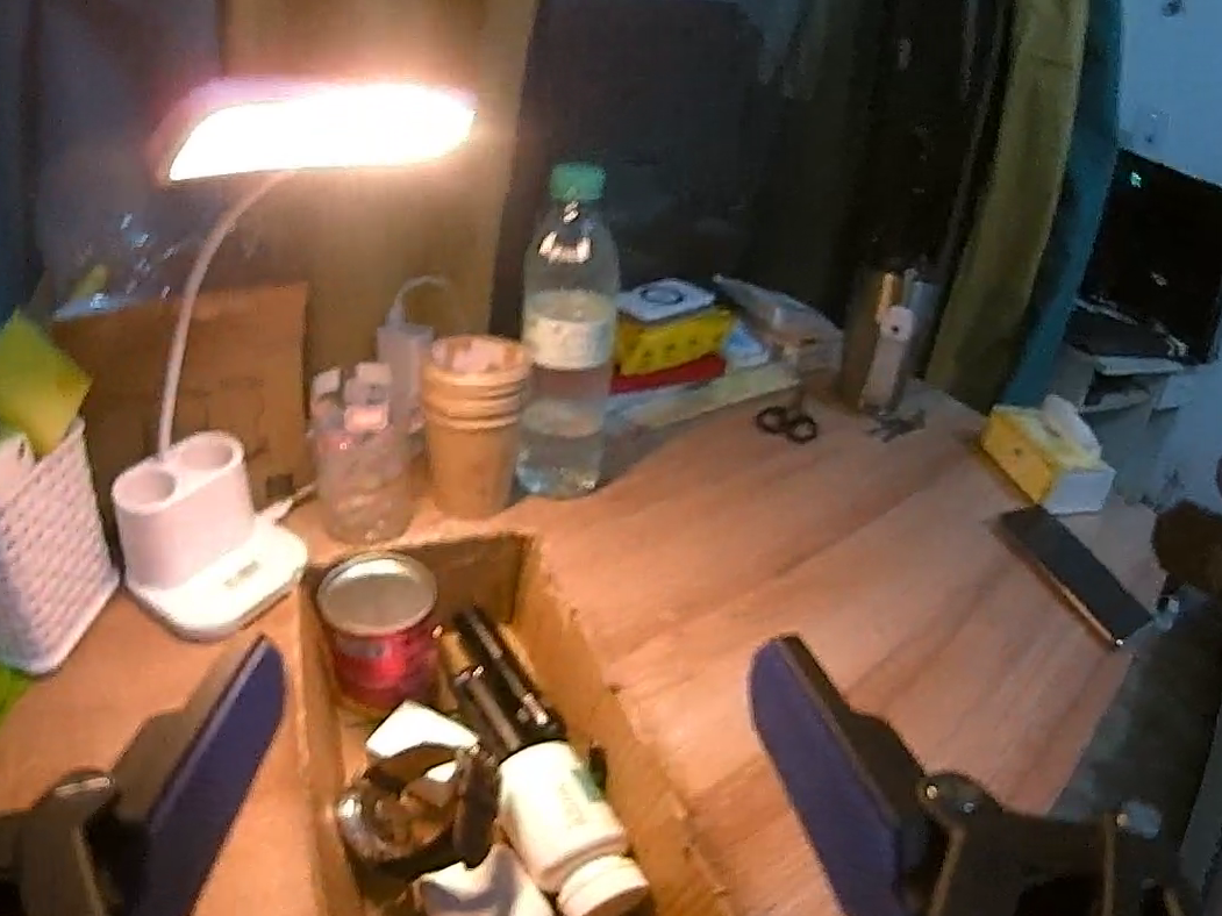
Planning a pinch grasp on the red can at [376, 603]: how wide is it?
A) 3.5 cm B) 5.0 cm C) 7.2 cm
B
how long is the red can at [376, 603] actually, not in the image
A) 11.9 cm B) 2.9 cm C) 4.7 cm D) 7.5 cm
D
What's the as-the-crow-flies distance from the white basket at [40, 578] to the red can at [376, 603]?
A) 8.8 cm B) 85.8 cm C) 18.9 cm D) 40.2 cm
C
